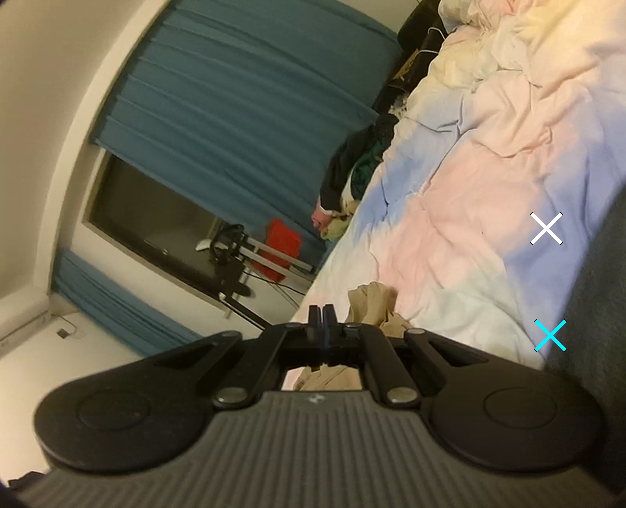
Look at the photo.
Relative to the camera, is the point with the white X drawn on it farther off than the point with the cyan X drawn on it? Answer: Yes
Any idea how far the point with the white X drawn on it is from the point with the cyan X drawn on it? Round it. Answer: 0.1 meters
